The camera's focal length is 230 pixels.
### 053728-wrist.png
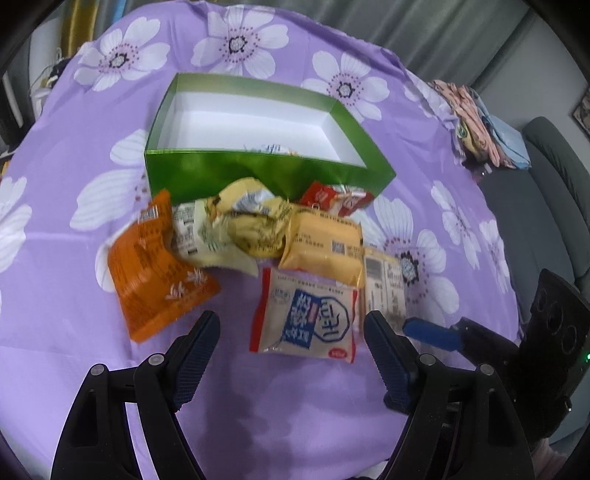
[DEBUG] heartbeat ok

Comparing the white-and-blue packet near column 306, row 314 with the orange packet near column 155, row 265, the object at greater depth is the white-and-blue packet.
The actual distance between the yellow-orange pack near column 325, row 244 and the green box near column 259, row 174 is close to three inches.
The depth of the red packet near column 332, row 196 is nine inches.
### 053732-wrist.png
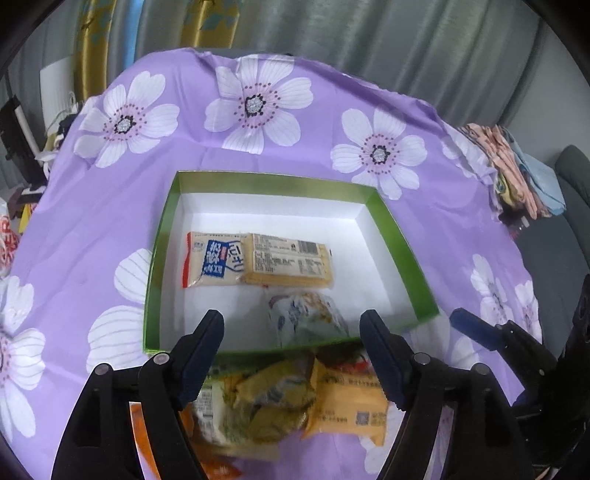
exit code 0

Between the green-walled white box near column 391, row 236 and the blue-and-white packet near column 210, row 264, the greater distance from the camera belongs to the green-walled white box.
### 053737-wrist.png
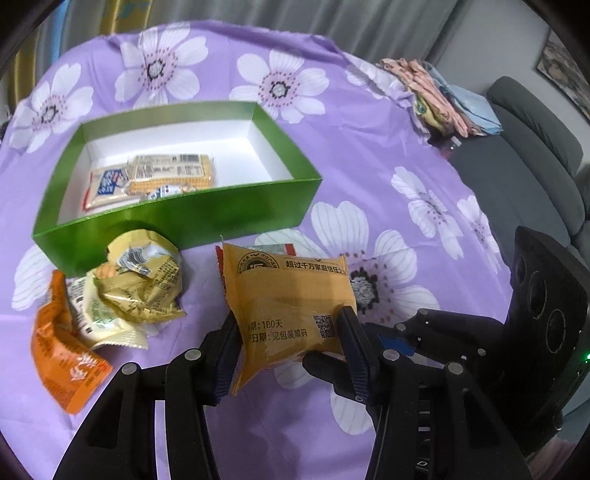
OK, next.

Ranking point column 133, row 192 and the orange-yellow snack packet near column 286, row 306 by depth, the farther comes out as point column 133, row 192.
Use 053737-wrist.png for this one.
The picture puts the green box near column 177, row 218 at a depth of six inches.
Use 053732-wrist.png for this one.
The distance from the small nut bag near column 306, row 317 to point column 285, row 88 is seventeen inches.
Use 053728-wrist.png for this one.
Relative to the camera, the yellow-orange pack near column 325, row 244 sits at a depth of eight inches.
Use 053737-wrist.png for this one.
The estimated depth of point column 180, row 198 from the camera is six inches.
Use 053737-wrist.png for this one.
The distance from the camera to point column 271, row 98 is seventeen inches.
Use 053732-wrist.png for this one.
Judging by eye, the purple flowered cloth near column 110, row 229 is nine inches from the camera.
